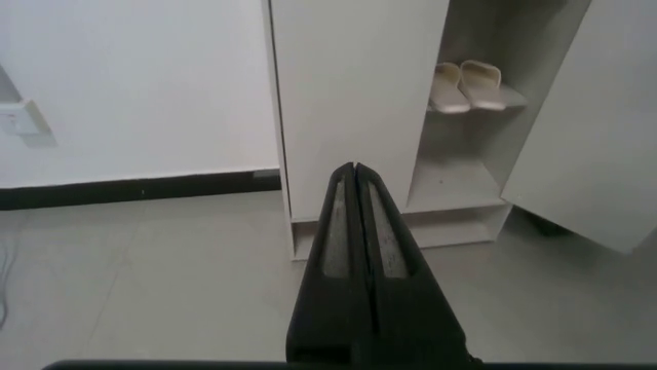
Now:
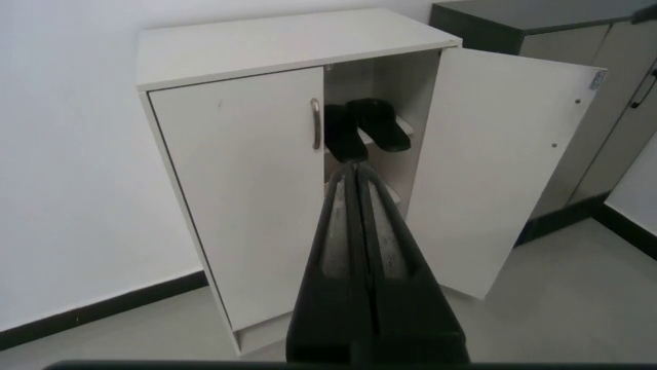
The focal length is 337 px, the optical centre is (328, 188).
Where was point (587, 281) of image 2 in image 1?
out of view
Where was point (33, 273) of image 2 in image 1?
[107, 125]
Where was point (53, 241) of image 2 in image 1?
[129, 89]
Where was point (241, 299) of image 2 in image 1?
[311, 169]
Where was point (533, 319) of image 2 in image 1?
out of view
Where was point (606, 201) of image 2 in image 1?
out of view
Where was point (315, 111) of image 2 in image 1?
out of view
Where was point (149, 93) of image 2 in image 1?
out of view
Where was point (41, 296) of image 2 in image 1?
[111, 156]
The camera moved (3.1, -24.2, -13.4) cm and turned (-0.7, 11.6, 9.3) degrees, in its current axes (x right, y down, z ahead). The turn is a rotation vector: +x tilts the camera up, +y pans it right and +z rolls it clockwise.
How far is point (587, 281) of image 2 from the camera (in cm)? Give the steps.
Match in image 1: out of view, so can't triangulate
Estimated depth ≈ 102.1 cm
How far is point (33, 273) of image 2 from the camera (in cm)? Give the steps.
Match in image 1: (107, 125)
Lens distortion: small
Without the rotation = (107, 125) rotated by (0.7, -11.6, -9.3) degrees = (-17, 158)
Shift in y = 158 - 273 = -115 px
Pixels from centre = 158 - 188 = -30 px
Depth = (focal length * move down - pixels from centre * move ahead) / shift = (337 * (-24.2) - (-30) * (-13.4)) / (-115) = (-8155.4 - 402) / (-115) = -8557.4 / (-115) = 74.4 cm
